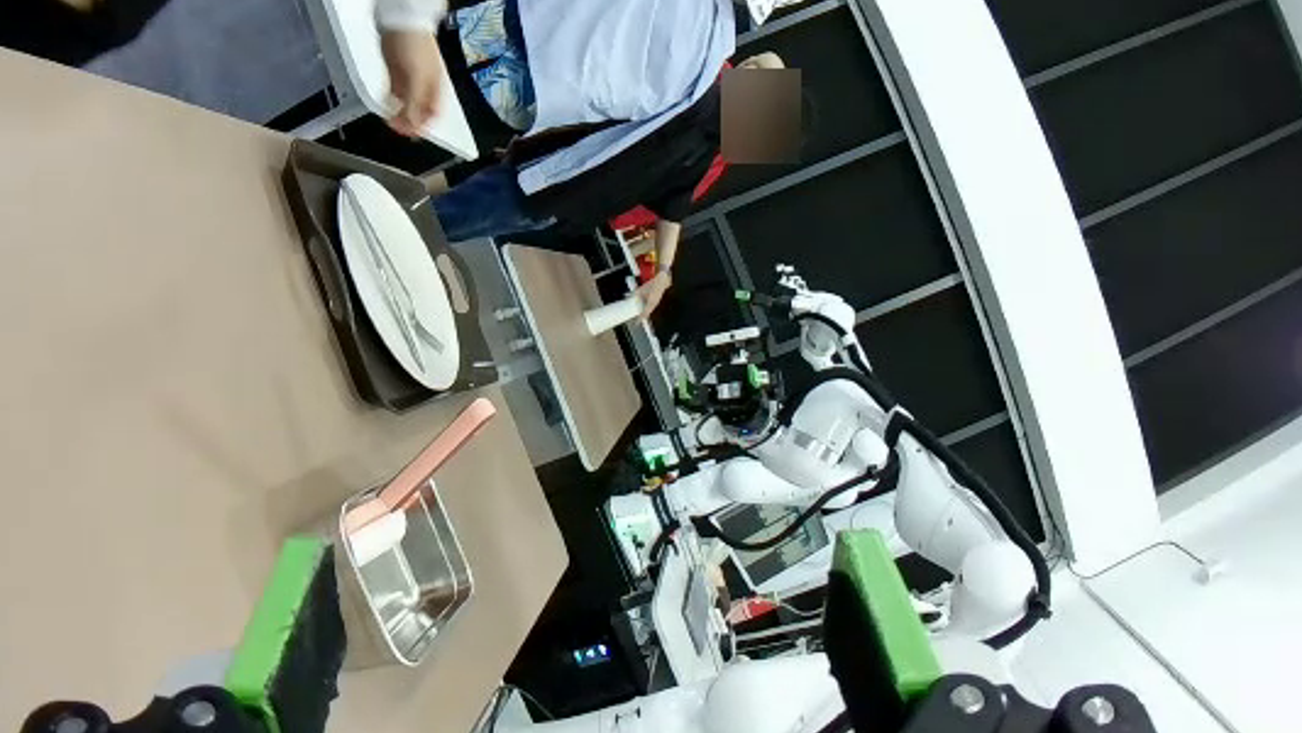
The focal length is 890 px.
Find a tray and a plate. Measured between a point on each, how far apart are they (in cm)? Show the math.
Tray: pixel (313, 169), depth ≈ 87.4 cm
Plate: pixel (367, 201), depth ≈ 95.9 cm
Offset across the image ≈ 4.4 cm
Depth offset = 95.9 - 87.4 = 8.5 cm
Straight-line distance = √(offset across the image² + depth offset²) = √(4.4² + 8.5²) = 9.6 cm
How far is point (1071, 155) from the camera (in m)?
3.847
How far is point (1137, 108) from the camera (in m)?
3.771
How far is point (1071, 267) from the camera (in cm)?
382.0
